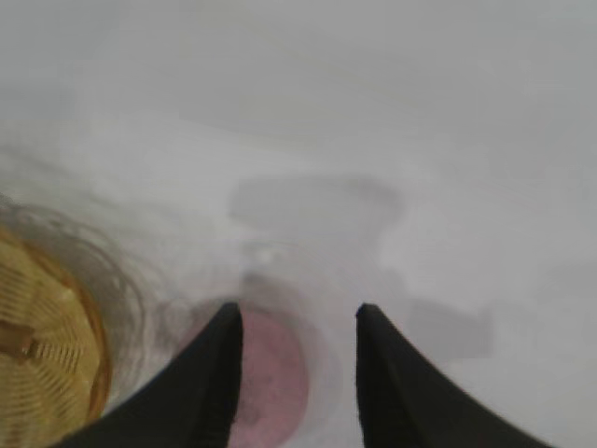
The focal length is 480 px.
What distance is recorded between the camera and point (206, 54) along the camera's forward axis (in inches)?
9.17

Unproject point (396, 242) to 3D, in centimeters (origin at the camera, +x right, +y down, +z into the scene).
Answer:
(4.4, 1.3, 22.0)

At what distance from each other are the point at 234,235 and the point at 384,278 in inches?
2.84

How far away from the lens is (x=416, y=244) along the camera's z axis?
220 mm

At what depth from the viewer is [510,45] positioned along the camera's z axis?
226 mm

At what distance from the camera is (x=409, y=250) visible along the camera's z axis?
0.720 feet

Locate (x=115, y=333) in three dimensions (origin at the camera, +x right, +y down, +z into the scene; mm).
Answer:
(-86, 55, 222)

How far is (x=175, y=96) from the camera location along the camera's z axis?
0.759ft

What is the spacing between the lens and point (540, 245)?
0.218 meters

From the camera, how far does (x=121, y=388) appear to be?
22.1 cm

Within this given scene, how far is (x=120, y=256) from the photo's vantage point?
0.225 meters

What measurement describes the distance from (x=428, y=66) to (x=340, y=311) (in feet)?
0.399

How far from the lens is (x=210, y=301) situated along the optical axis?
22.2 centimetres

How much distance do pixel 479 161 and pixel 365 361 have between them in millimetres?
145

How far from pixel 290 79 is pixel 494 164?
0.103 m

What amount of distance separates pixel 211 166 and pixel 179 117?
0.029m

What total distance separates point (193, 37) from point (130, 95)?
42 mm

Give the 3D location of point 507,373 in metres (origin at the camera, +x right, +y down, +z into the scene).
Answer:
(0.091, 0.071, 0.213)
